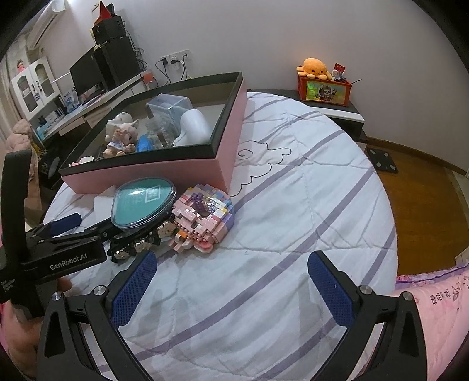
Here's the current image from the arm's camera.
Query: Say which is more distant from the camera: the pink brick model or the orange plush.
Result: the orange plush
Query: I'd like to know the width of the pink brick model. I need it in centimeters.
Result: 4.8 cm
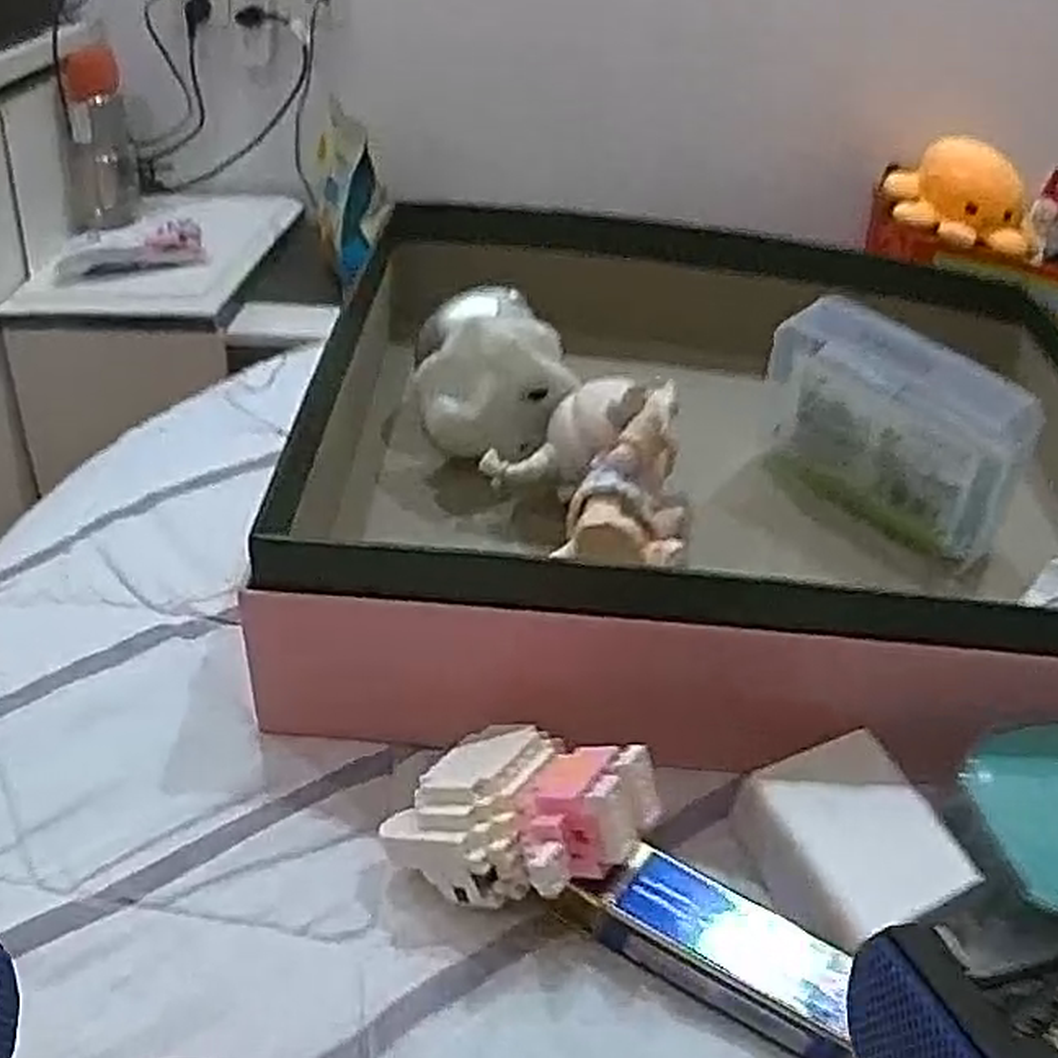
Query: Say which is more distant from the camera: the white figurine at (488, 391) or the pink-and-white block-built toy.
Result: the white figurine
